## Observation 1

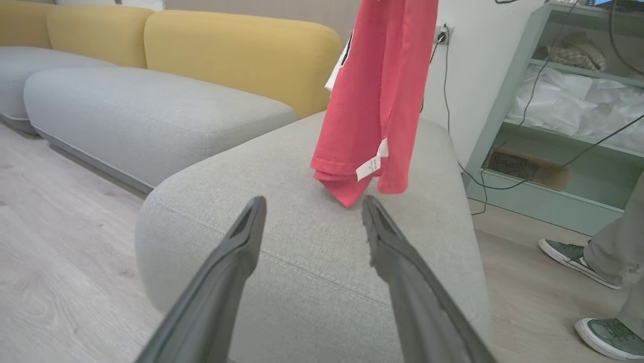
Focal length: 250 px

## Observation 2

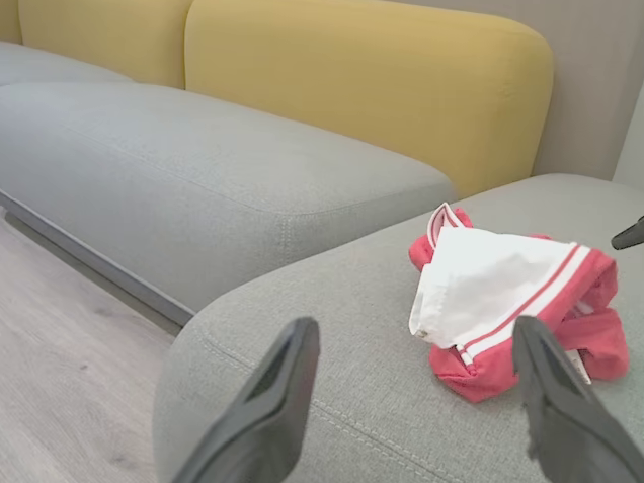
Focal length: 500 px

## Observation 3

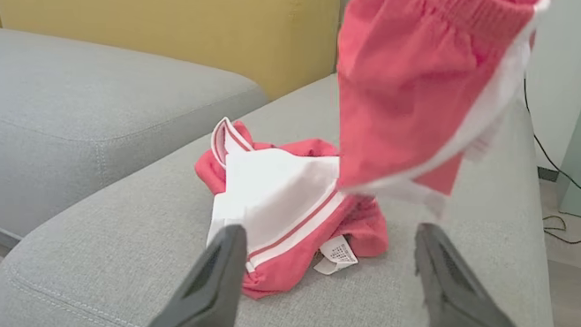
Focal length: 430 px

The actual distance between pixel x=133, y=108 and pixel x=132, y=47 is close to 61 cm.
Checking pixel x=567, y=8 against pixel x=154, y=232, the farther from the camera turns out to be pixel x=567, y=8.
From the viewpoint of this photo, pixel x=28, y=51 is 113 cm away.
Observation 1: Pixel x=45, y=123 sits 100 cm from the camera.
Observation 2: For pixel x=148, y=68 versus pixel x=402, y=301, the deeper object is pixel x=148, y=68.
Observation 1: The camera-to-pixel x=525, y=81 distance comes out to 104 cm.
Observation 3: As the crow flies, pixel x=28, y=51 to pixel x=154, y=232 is 90 cm.
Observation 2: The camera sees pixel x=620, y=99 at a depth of 112 cm.
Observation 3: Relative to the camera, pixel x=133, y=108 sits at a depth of 83 cm.
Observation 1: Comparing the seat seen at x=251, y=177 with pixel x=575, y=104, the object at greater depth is pixel x=575, y=104.
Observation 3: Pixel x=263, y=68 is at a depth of 117 cm.
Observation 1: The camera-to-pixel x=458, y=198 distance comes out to 49 cm.
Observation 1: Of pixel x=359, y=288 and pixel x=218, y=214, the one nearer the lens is pixel x=359, y=288.
